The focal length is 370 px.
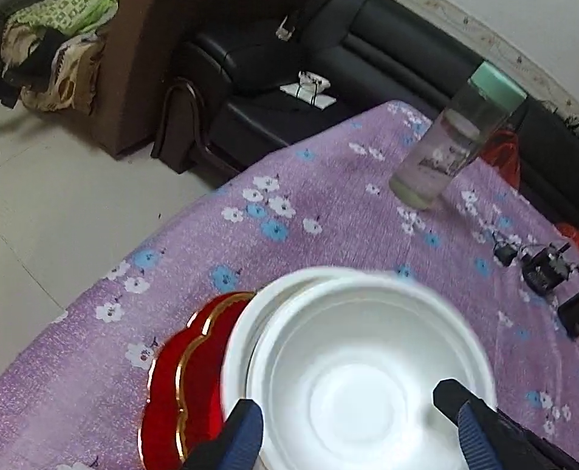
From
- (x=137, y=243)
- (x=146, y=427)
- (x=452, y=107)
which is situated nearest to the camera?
(x=146, y=427)

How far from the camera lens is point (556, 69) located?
124.4 cm

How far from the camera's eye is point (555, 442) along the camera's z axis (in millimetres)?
296

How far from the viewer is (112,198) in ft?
4.188

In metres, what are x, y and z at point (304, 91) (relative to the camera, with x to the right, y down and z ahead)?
(0.036, -0.556, 1.375)

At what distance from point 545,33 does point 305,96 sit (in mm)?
1104

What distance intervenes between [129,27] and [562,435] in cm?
144.8

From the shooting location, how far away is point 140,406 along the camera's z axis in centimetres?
20.5

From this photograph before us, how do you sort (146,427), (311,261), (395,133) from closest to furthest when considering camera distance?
(146,427)
(311,261)
(395,133)

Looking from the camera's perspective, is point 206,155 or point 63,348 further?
point 206,155

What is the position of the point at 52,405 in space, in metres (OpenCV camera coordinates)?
(-0.155, 0.094, 0.182)

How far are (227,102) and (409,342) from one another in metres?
1.162

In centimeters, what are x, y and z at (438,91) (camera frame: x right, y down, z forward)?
(57.0, -60.8, 136.1)

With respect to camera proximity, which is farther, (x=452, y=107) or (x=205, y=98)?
(x=205, y=98)

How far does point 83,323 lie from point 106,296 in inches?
1.06

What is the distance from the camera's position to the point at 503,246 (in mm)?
485

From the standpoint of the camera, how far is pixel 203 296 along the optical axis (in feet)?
0.892

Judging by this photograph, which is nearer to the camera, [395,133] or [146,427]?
[146,427]

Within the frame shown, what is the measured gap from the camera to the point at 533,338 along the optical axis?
39.1cm

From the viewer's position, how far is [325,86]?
141.8cm

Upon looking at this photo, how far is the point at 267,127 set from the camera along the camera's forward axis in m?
1.155

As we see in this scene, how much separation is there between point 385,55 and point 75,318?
150.6 cm

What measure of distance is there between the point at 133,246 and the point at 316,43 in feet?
3.464
